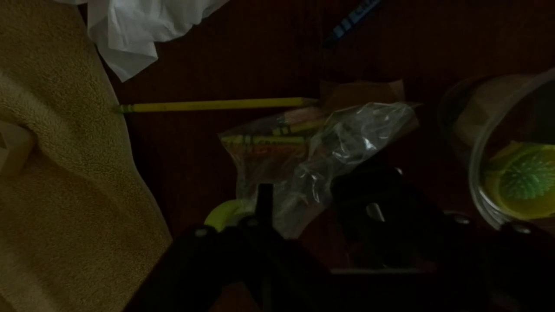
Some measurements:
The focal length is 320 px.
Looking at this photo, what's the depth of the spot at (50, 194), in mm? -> 308
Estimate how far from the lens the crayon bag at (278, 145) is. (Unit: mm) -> 246
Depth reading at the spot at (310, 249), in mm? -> 318
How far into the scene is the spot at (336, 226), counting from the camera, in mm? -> 304
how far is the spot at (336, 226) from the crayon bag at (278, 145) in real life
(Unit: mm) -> 110
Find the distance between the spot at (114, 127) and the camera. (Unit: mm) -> 277
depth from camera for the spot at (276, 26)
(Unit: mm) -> 242
